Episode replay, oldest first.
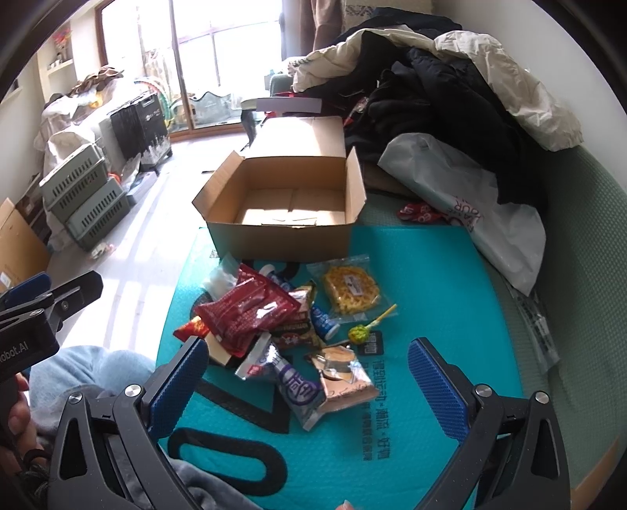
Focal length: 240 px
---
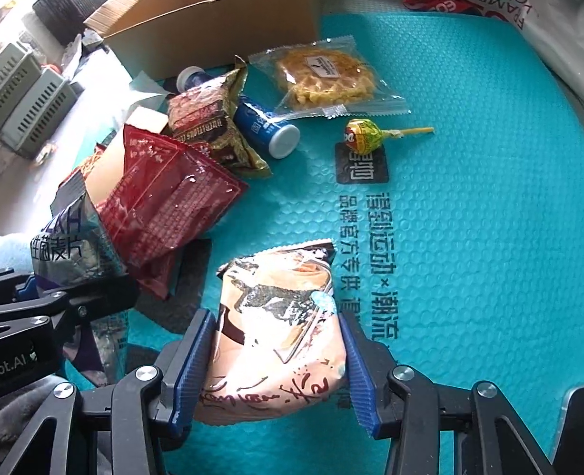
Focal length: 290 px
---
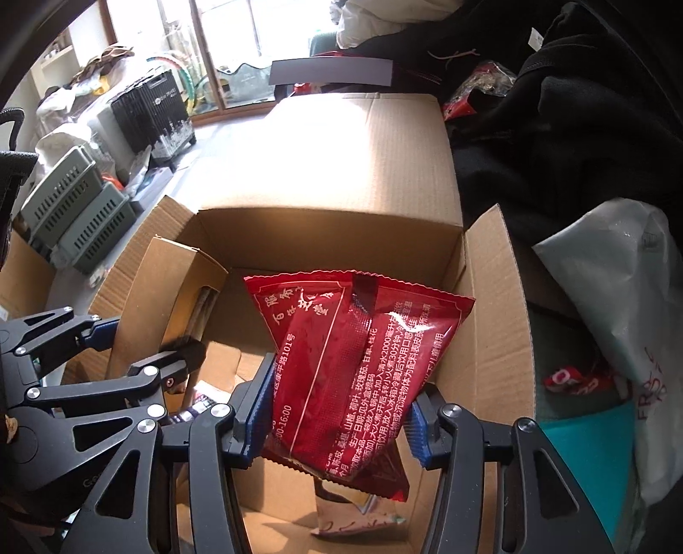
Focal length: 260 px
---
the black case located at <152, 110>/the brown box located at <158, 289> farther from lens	the black case
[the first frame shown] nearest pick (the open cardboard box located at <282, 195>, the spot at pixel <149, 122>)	the open cardboard box located at <282, 195>
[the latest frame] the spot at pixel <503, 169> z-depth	7.1 in
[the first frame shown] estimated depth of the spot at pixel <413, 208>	18.6 in
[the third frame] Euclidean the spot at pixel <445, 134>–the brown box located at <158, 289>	11.4 in
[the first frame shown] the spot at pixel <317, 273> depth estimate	15.0 in
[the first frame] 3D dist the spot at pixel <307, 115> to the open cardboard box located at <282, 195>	15.5 in
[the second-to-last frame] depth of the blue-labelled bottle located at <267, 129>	7.8 in
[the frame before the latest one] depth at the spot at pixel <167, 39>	9.2 in
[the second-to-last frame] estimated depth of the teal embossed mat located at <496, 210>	6.9 in
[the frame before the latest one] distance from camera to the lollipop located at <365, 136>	7.4 in
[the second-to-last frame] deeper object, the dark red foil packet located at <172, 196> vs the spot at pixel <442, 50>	the spot at pixel <442, 50>
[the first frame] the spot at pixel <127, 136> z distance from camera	47.6 in
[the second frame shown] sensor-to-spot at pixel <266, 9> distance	8.2 in
